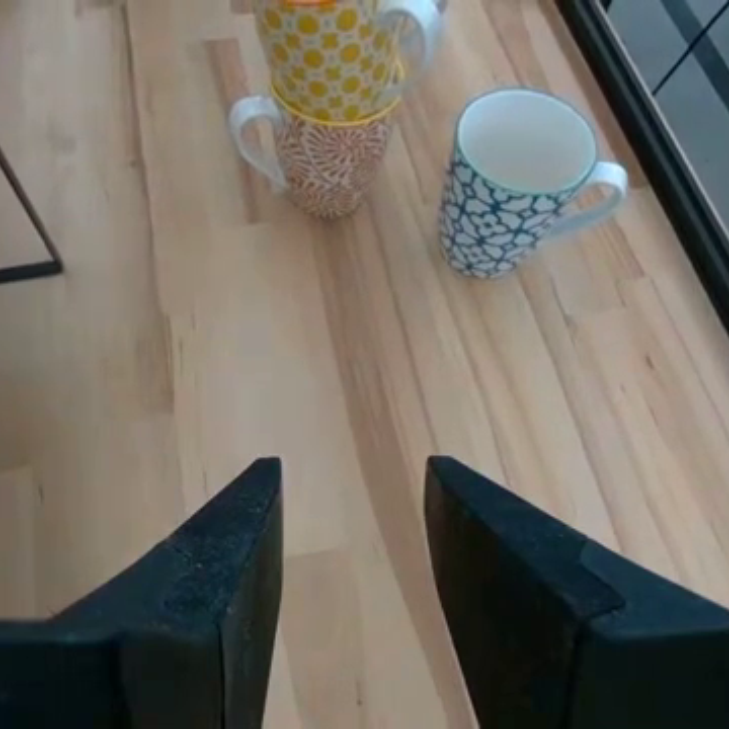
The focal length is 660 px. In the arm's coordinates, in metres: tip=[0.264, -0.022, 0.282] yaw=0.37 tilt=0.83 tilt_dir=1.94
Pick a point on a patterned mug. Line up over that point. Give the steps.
Patterned mug: at (521, 169)
Spot straight below the gripper: (316, 644)
Offset right in the image: about 0.128 m
Offset up in the image: about 0.270 m
Image right, in the arm's axes = (cos(yaw), sin(yaw)) = (cos(0.37), sin(0.37)) = (0.932, 0.362)
Image up, in the arm's axes = (-sin(yaw), cos(yaw)) = (-0.362, 0.932)
Move = offset right * image right + offset up * image up = 0.128 * (0.932, 0.362) + 0.270 * (-0.362, 0.932) = (0.022, 0.298) m
New position = tip + move = (0.264, -0.022) + (0.022, 0.298) = (0.286, 0.276) m
Distance to move = sqrt(0.022^2 + 0.298^2) = 0.299 m
Already lined up (within 0.02 m)? 0.299 >= 0.02, so no
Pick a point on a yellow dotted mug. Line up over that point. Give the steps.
Yellow dotted mug: at (333, 41)
Spot straight below the gripper: (316, 644)
Offset right in the image: about 0.006 m
Offset up in the image: about 0.283 m
Image right, in the arm's axes = (cos(yaw), sin(yaw)) = (cos(0.37), sin(0.37)) = (0.932, 0.362)
Image up, in the arm's axes = (-sin(yaw), cos(yaw)) = (-0.362, 0.932)
Move = offset right * image right + offset up * image up = 0.006 * (0.932, 0.362) + 0.283 * (-0.362, 0.932) = (-0.097, 0.266) m
New position = tip + move = (0.264, -0.022) + (-0.097, 0.266) = (0.167, 0.244) m
Distance to move = sqrt((-0.097)^2 + 0.266^2) = 0.283 m
Already lined up (within 0.02 m)? 0.283 >= 0.02, so no
